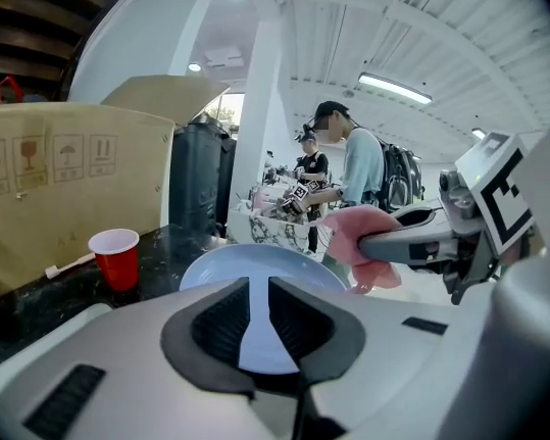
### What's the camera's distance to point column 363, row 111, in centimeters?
271.4 centimeters, roughly.

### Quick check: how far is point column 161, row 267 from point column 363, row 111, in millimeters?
It's about 4119 millimeters.

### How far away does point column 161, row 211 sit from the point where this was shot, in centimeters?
Depth: 35.9 centimeters.

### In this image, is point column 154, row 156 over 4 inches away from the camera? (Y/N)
Y

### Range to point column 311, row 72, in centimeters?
204.5 centimeters or so.

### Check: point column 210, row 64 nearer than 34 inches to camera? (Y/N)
N

